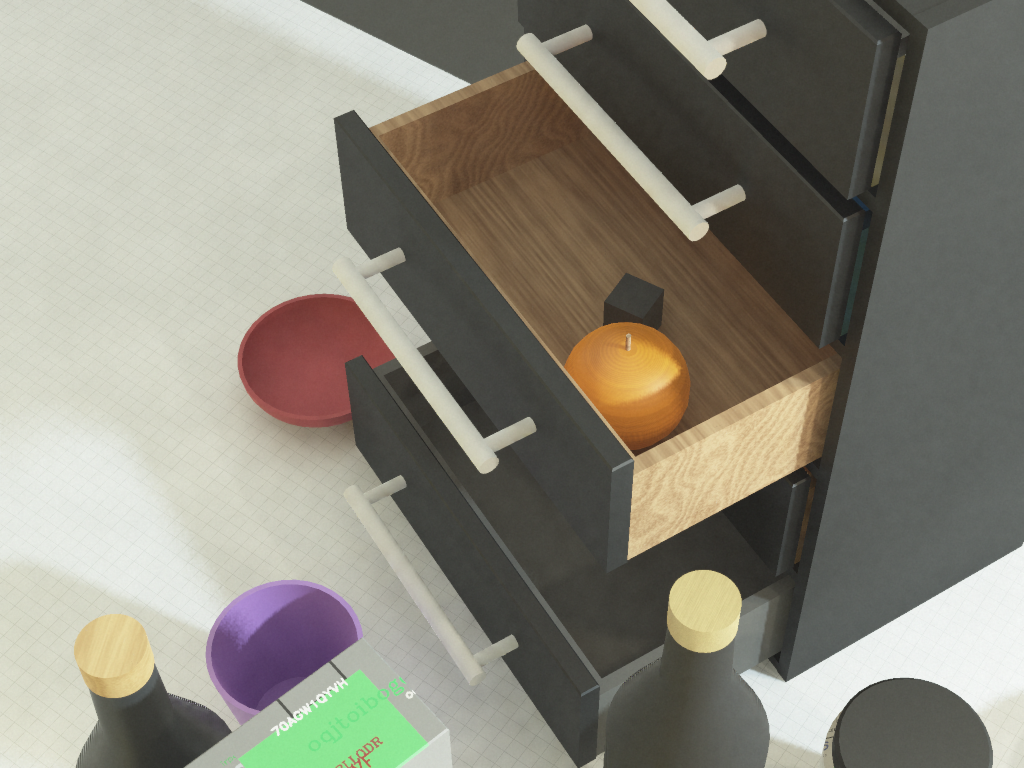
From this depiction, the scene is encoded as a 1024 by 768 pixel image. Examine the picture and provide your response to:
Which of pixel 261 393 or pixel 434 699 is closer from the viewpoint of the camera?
pixel 434 699

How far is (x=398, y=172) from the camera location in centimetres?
92.6

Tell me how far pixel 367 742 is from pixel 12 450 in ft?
1.758

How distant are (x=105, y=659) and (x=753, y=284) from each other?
1.367ft

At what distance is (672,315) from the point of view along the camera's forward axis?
97.6 centimetres

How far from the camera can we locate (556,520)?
1.132m

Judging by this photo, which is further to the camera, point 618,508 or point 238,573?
point 238,573

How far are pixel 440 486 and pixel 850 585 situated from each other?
0.778 feet

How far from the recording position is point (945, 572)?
108.9cm

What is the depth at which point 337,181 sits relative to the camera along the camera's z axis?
132.8cm

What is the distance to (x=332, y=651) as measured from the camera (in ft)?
3.439

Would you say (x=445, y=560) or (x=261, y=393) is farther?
(x=261, y=393)

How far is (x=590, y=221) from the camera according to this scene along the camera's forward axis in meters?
1.018

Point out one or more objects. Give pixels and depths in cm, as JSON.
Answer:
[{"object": "block", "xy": [634, 303], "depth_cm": 94.4}]

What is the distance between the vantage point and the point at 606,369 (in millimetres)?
882

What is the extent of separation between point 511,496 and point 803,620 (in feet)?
0.697

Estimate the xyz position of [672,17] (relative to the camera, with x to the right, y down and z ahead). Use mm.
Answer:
(66, -152, 758)

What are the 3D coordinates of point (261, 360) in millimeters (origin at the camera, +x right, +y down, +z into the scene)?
(-165, -16, 1209)
